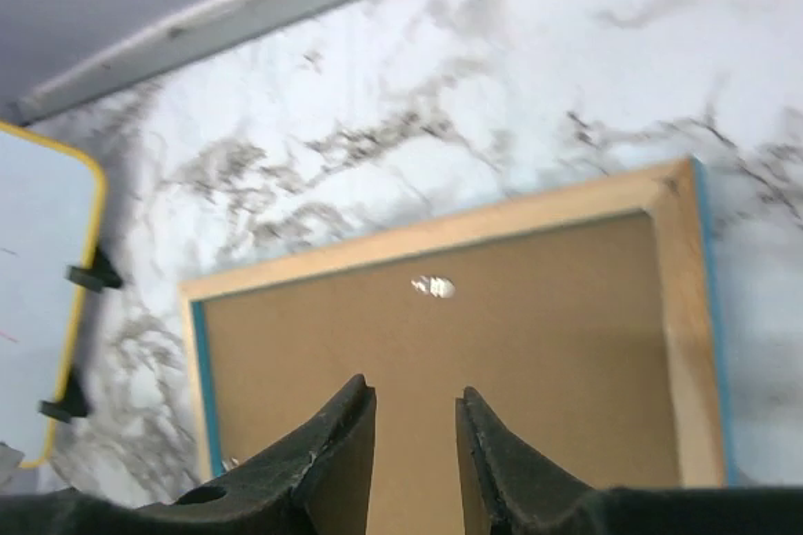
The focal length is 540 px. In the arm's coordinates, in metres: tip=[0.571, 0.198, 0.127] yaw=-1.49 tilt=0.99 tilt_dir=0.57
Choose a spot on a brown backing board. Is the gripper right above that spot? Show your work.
Brown backing board: at (576, 320)
Where the gripper would land: (565, 363)
Error right in the picture ~ 0.006 m
Error up in the picture ~ 0.019 m
Picture right, in the arm's axes = (cos(yaw), sin(yaw)) = (cos(-1.49), sin(-1.49)) = (0.081, -0.997)
Picture up, in the arm's axes = (-sin(yaw), cos(yaw)) = (0.997, 0.081)
Move = error right * picture right + error up * picture up = 0.006 * (0.081, -0.997) + 0.019 * (0.997, 0.081) = (0.019, -0.004) m
Goal = tip + move = (0.571, 0.198) + (0.019, -0.004) = (0.590, 0.194) m
Distance to move = sqrt(0.019**2 + (-0.004)**2) = 0.019 m
Lined up (within 0.02 m)? 0.019 < 0.02, so yes
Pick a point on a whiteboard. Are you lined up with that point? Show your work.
Whiteboard: at (46, 185)
Where the gripper would land: (565, 363)
Error right in the picture ~ -0.399 m
Error up in the picture ~ 0.126 m
Picture right, in the arm's axes = (cos(yaw), sin(yaw)) = (cos(-1.49), sin(-1.49)) = (0.081, -0.997)
Picture up, in the arm's axes = (-sin(yaw), cos(yaw)) = (0.997, 0.081)
Move = error right * picture right + error up * picture up = -0.399 * (0.081, -0.997) + 0.126 * (0.997, 0.081) = (0.093, 0.408) m
Goal = tip + move = (0.571, 0.198) + (0.093, 0.408) = (0.664, 0.606) m
Distance to move = sqrt(0.093**2 + 0.408**2) = 0.418 m
Lined up (within 0.02 m)? 0.418 >= 0.02, so no
